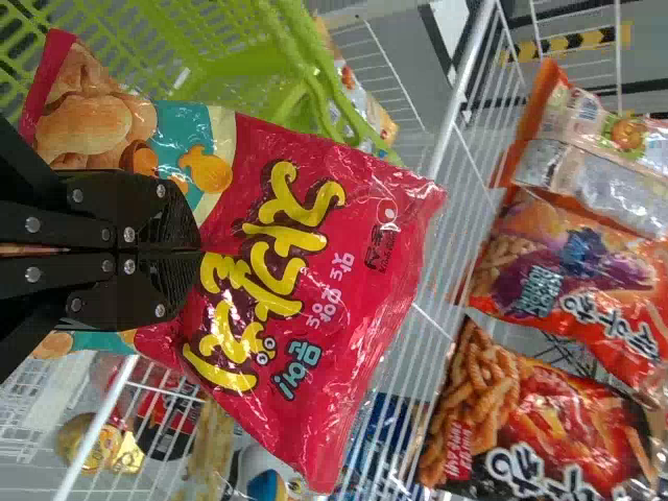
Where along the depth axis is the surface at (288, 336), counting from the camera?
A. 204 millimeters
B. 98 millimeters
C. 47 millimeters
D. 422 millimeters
A
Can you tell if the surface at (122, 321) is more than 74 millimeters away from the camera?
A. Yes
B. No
A
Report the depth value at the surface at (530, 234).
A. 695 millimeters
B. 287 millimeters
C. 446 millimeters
C
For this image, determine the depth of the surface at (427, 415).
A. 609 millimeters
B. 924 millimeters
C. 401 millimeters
C
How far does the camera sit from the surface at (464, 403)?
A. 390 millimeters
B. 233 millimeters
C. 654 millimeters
A
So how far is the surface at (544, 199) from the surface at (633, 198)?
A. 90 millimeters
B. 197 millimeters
A
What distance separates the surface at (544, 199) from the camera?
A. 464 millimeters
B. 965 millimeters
A
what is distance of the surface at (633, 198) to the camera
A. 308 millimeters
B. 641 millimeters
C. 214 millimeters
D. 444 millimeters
D
